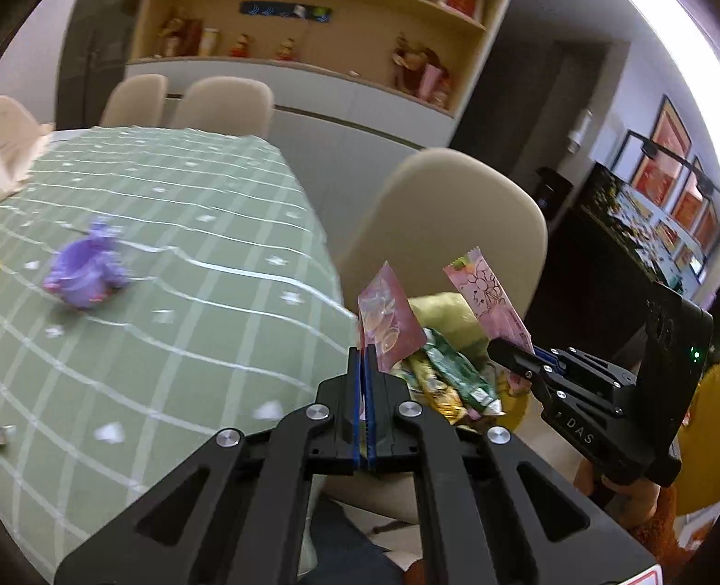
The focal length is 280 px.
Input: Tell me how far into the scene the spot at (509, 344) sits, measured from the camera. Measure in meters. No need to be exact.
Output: 0.18 meters.
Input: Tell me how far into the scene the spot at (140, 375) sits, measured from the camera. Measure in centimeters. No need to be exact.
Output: 14 centimeters.
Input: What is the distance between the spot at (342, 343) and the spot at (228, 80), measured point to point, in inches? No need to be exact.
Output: 40 inches.
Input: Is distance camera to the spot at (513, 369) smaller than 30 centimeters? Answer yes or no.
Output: Yes.
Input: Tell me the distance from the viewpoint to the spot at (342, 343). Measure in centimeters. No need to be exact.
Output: 25 centimeters.
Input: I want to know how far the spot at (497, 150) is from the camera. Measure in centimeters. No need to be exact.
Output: 245 centimeters.
